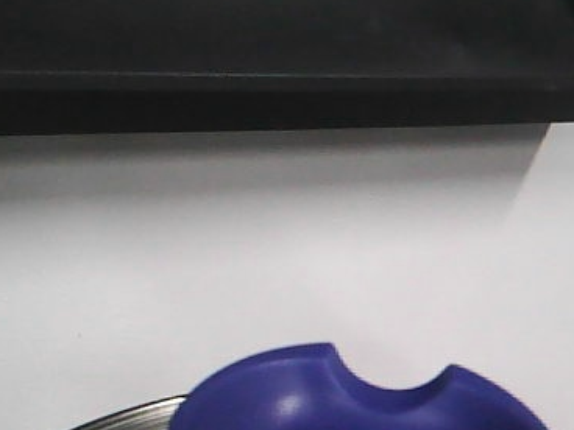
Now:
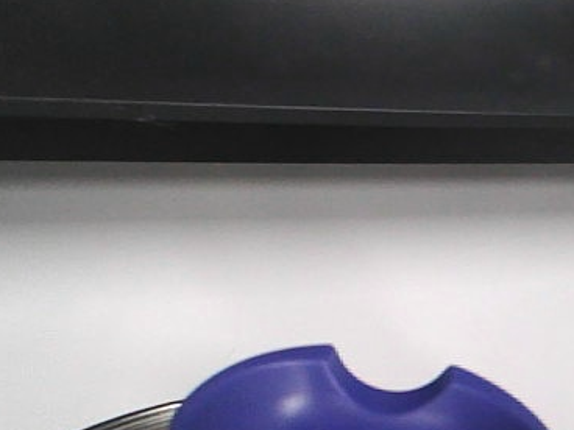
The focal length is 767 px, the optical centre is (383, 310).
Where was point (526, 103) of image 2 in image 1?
[357, 65]
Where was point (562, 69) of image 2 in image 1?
[393, 29]
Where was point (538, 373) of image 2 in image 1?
[409, 341]
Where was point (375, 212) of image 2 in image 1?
[220, 185]
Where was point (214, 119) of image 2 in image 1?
[5, 87]
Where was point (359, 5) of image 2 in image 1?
out of view
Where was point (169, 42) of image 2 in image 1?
out of view
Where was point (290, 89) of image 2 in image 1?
[95, 54]
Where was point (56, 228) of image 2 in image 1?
out of view
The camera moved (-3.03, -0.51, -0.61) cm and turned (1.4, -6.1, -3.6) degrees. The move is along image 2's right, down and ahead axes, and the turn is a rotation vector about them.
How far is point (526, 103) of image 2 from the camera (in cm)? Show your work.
Match in image 1: (357, 65)
Lens distortion: small
Corrected for the turn = (357, 65) rotated by (-1.4, 6.1, 3.6) degrees = (453, 86)
Shift in x = 453 − 526 = -73 px
Pixels from centre = 453 − 383 = 70 px
Depth = (focal length × move right − pixels from centre × move ahead) / shift = (767 × (-3.03) − 70 × (-0.61)) / (-73) = (-2324.01 − (-42.7)) / (-73) = -2281.31 / (-73) = 31.3 cm
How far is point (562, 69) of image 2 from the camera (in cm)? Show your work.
Match in image 1: (393, 29)
Lens distortion: small
Corrected for the turn = (393, 29) rotated by (-1.4, 6.1, 3.6) degrees = (492, 52)
Shift in x = 492 − 562 = -70 px
Pixels from centre = 492 − 383 = 109 px
Depth = (focal length × move right − pixels from centre × move ahead) / shift = (767 × (-3.03) − 109 × (-0.61)) / (-70) = (-2324.01 − (-66.49)) / (-70) = -2257.52 / (-70) = 32.3 cm
